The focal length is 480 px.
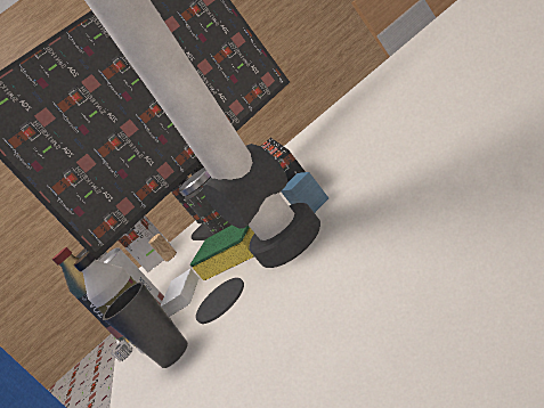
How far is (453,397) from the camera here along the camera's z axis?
0.322 metres

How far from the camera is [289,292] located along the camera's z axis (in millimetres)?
574

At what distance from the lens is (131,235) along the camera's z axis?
1033 mm

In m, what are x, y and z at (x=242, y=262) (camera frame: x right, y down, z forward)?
(-0.047, 0.092, 0.746)

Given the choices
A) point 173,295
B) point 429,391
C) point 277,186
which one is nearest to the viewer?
point 429,391

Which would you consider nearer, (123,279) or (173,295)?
(123,279)

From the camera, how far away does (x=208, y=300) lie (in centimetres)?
70.1

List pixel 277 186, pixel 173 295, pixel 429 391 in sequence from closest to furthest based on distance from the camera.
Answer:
1. pixel 429 391
2. pixel 277 186
3. pixel 173 295

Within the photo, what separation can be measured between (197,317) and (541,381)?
0.466 metres

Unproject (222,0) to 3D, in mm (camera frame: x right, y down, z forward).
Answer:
(-106, -441, 1027)

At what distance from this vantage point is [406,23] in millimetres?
2271

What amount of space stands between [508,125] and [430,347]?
31.6cm

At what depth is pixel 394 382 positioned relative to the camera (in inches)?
14.28

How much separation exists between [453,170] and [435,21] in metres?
0.821

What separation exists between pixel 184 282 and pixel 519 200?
1.658 feet

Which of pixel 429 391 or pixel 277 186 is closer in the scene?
pixel 429 391

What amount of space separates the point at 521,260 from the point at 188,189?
549 millimetres

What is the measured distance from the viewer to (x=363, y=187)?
2.246ft

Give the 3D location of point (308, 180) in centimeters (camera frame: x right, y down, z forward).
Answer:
(5.4, -3.5, 71.7)

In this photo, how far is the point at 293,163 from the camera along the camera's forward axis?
2.499 feet

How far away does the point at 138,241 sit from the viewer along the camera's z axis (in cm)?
103.9

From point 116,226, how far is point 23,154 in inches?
8.14
